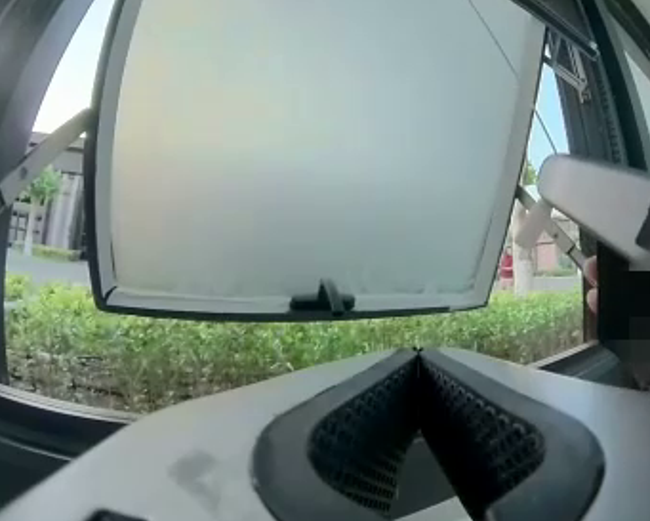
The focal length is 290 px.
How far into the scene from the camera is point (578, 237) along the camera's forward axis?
1.285ft

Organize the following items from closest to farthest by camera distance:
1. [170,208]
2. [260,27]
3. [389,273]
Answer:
[260,27]
[170,208]
[389,273]

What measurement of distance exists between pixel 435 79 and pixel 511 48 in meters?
0.23

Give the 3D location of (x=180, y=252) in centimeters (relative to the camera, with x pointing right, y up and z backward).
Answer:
(-23.9, 0.7, -48.1)

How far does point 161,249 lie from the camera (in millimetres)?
473

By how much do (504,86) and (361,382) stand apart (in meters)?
0.65

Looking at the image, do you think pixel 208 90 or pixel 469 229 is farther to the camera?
pixel 469 229

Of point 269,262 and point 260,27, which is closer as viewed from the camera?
point 260,27

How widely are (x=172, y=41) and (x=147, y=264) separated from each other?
0.35 meters

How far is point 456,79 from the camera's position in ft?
1.44

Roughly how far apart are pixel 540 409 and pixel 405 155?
492mm

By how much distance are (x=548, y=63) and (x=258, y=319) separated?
0.79m

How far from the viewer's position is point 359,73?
0.42m

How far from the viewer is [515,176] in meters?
0.51

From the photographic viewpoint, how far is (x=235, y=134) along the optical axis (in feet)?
1.41

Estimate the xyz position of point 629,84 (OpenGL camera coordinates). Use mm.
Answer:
(530, 304, -262)

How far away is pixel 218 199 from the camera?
0.46m

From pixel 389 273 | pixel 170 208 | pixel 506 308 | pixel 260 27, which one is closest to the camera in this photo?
pixel 260 27

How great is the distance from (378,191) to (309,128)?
0.535 feet

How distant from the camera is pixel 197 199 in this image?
45.6 cm

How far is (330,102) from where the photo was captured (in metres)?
0.43

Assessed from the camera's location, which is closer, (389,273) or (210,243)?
(210,243)

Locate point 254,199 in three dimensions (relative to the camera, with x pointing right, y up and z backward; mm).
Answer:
(-116, 96, -471)
